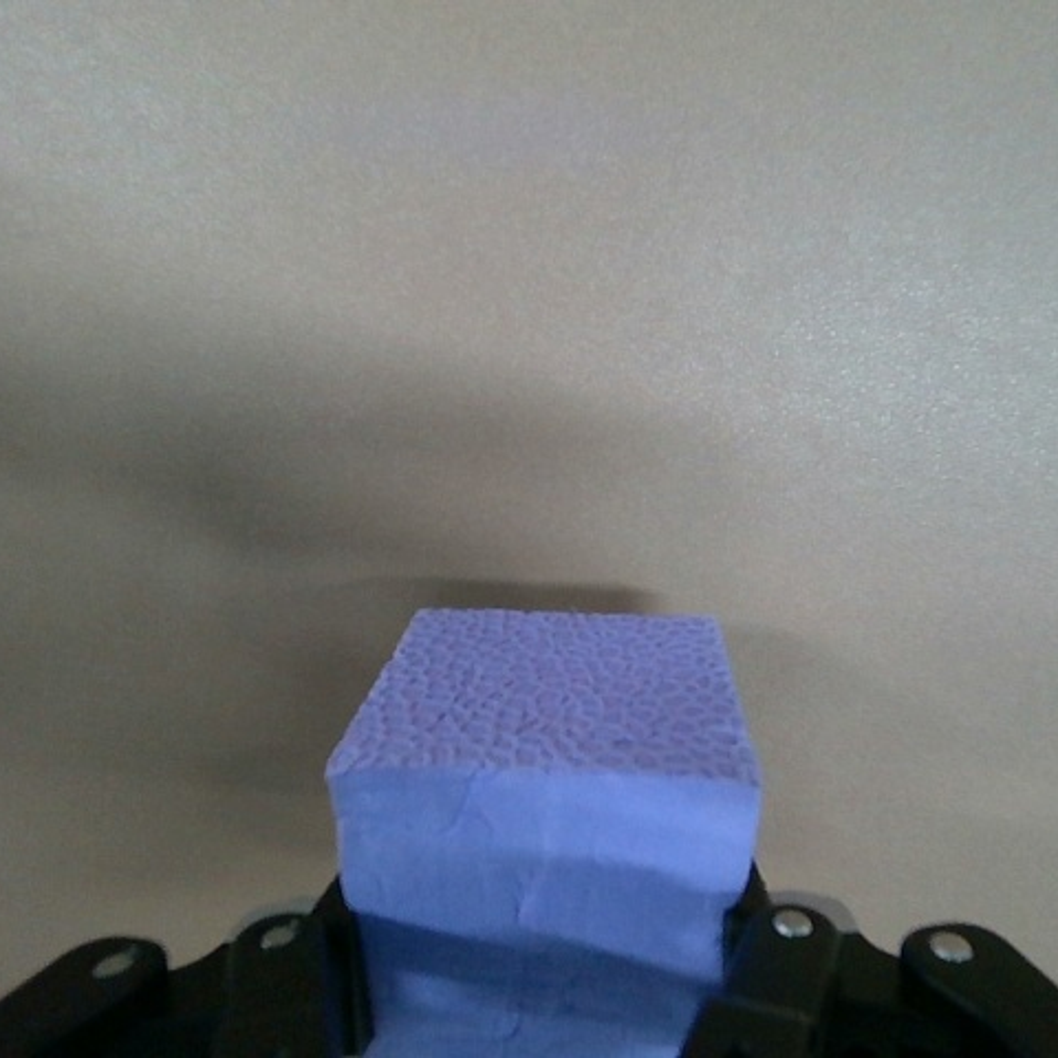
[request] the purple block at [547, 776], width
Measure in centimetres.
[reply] 5.4 cm
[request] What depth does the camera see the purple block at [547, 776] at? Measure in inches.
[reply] 4.2 in
